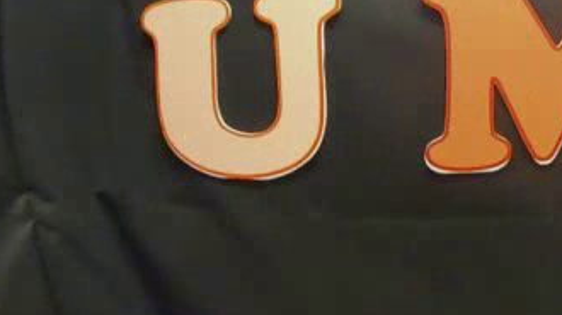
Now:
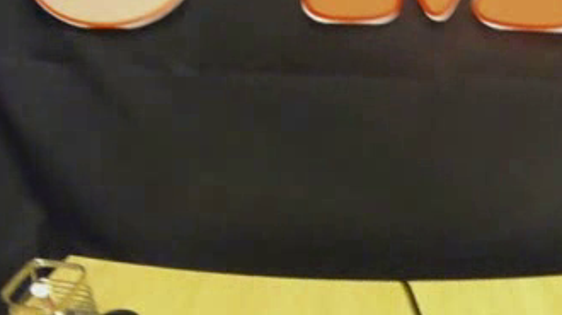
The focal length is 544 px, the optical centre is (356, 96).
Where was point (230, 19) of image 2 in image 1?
[359, 171]
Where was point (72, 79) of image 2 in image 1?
[208, 221]
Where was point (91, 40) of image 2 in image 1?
[228, 188]
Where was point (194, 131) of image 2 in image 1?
[329, 268]
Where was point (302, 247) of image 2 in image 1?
out of view
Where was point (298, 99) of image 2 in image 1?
[425, 238]
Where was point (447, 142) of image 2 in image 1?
[558, 267]
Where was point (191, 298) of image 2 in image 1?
out of view
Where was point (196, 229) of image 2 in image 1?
out of view
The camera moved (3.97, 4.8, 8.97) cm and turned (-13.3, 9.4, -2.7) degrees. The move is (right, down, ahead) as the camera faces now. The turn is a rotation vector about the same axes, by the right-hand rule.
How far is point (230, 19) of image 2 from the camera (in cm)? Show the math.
Match in image 1: (359, 171)
Lens distortion: too large to triangulate
Depth by eye ≈ 68.2 cm
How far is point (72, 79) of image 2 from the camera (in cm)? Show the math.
Match in image 1: (208, 221)
Lens distortion: too large to triangulate
Depth by eye ≈ 70.9 cm
